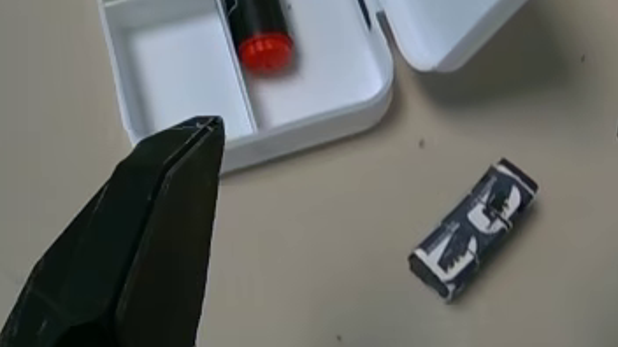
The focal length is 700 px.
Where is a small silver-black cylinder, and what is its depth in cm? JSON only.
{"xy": [473, 226], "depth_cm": 20.1}
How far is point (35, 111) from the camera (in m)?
0.220
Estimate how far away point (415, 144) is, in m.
0.224
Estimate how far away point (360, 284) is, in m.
0.203
